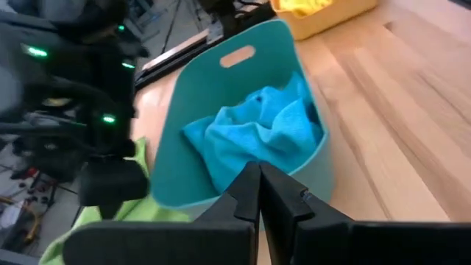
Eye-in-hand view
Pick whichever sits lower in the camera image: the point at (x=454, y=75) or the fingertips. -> the fingertips
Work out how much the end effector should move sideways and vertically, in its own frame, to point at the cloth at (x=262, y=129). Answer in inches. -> right: 0.7, down: 1.3
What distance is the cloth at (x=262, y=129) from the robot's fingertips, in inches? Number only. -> 6.6
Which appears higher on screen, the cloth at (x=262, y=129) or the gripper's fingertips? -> the cloth at (x=262, y=129)
